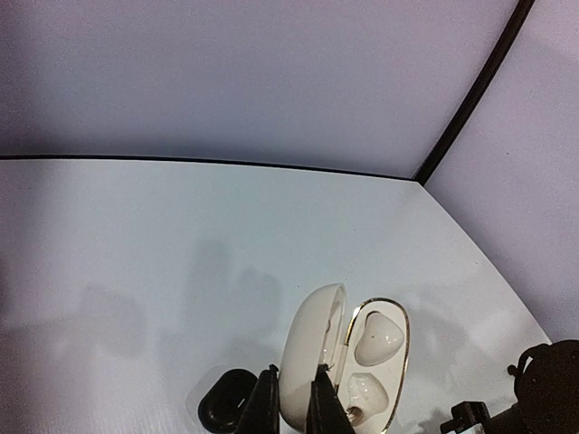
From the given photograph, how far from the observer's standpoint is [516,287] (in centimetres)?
63.0

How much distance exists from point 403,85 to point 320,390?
26.74 inches

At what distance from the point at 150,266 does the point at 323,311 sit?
0.277m

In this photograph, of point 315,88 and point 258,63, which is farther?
point 315,88

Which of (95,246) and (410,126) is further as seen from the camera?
(410,126)

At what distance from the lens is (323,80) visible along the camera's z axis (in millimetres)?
528

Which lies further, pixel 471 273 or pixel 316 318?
pixel 471 273

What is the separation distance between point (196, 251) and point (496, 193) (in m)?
0.750

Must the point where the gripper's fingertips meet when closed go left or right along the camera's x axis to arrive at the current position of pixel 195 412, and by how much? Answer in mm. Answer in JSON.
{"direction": "left", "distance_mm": 76}

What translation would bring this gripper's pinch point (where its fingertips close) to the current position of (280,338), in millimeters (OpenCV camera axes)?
(-5, 74, 221)

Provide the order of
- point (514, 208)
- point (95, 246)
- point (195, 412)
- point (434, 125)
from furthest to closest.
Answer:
point (434, 125), point (514, 208), point (95, 246), point (195, 412)

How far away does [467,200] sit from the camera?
76.5cm

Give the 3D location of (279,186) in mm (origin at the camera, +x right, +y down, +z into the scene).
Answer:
(-5, -54, 537)

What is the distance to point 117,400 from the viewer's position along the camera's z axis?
203 millimetres

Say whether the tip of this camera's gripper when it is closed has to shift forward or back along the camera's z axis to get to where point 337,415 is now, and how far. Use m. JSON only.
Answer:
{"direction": "back", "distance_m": 0.028}

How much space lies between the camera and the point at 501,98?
0.645 metres

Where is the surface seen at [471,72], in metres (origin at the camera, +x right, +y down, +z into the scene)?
(0.501, -0.383, 0.652)

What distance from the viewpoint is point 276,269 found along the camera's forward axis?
38.7cm

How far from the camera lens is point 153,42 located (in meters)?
0.370

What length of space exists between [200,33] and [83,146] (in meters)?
0.258

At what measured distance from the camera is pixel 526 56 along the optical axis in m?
0.556

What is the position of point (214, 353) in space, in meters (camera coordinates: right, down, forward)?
(-0.065, 0.129, 0.274)

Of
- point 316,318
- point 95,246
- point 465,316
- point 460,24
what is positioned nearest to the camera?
point 316,318

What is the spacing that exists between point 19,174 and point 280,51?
1.467 ft

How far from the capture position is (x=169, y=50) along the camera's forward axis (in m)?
0.388

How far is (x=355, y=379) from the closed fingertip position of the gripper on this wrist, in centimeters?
2.4

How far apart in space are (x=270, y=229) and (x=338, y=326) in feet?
1.134
